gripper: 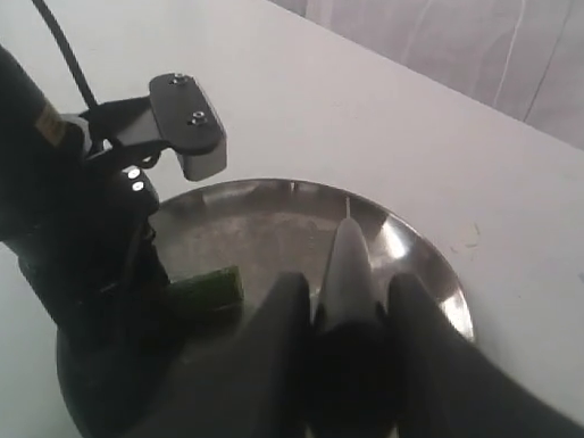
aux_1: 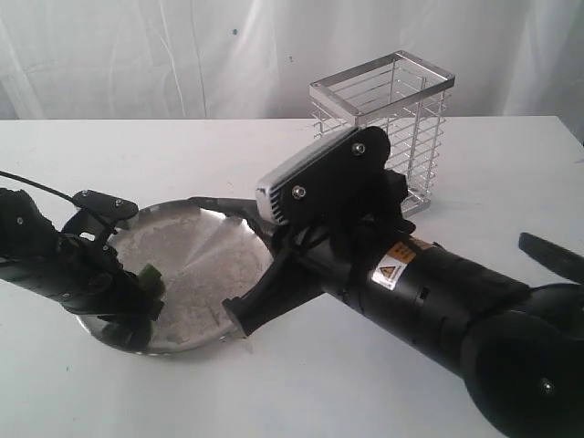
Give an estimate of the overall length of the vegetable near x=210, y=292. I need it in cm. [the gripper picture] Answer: 4.4
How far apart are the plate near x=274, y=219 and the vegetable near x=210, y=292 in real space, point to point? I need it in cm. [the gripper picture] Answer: 9.9
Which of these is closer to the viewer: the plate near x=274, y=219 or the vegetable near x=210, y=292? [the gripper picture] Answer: vegetable
